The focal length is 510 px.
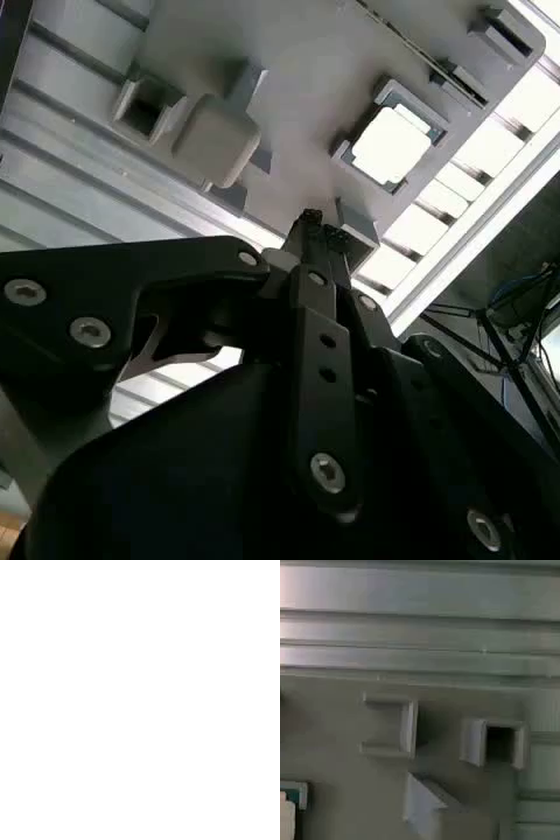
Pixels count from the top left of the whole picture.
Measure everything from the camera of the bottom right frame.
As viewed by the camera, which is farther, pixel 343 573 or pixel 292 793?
pixel 343 573

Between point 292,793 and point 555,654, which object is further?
point 555,654

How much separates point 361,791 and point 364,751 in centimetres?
4.9

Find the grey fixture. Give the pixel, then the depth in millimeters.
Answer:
(346,781), 347 millimeters

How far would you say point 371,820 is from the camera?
0.349 meters

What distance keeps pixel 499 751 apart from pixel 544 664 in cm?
7.4

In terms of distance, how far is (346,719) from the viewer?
1.141ft

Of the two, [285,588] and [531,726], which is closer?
[285,588]

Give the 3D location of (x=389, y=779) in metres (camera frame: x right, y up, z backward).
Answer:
(-0.022, -0.055, -0.351)

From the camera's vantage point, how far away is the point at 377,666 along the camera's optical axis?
1.177ft

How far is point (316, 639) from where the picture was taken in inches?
13.90

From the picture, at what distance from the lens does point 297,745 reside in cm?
34.2

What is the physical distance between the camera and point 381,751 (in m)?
0.312

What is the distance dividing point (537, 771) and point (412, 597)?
0.151 metres

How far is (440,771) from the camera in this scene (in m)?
0.356

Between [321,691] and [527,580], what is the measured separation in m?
0.166

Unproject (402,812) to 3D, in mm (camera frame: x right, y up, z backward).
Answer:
(-13, -77, -352)

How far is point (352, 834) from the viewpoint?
346 millimetres
